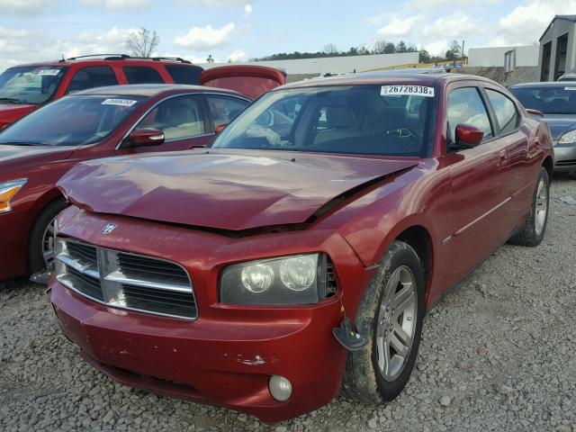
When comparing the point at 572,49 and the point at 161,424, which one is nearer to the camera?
the point at 161,424

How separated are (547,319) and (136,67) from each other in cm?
788

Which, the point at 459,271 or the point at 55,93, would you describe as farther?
the point at 55,93

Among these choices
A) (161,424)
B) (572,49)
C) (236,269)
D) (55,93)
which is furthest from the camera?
(572,49)

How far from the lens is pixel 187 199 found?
2.46 meters

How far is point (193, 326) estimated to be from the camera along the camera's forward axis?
2.21 metres

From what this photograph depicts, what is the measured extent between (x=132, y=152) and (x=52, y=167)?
0.80m

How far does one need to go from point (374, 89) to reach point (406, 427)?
215cm

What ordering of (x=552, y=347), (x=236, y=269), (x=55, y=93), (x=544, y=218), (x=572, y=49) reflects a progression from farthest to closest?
(x=572, y=49) → (x=55, y=93) → (x=544, y=218) → (x=552, y=347) → (x=236, y=269)

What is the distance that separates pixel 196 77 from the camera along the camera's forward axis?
34.4 ft

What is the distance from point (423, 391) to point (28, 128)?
431 centimetres

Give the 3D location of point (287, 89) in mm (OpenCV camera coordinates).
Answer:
(-3, -963, 4270)

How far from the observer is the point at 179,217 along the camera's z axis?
7.70 feet

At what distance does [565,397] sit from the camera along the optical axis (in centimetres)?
280

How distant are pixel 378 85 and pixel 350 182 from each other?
1.34m

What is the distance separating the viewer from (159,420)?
106 inches

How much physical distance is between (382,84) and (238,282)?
6.88ft

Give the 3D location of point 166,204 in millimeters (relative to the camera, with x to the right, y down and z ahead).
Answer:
(-531, -49, 2441)

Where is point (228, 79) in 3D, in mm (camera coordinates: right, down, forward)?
(-968, -2205, 9070)

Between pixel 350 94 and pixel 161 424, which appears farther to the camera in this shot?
pixel 350 94

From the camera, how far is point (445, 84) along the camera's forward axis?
3709mm

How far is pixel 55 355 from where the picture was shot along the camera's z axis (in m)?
3.34

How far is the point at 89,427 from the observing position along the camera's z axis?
264 cm
